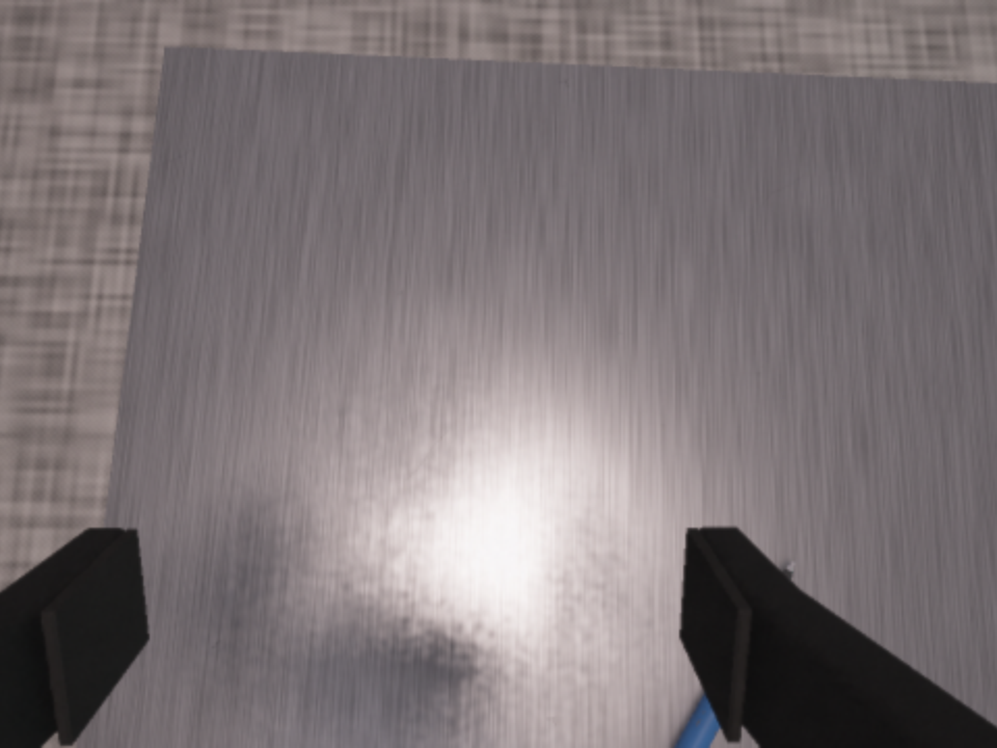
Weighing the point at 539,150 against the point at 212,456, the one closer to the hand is the point at 212,456.
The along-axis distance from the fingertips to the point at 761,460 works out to 198 millimetres.
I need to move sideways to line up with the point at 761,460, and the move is 131 millimetres right.
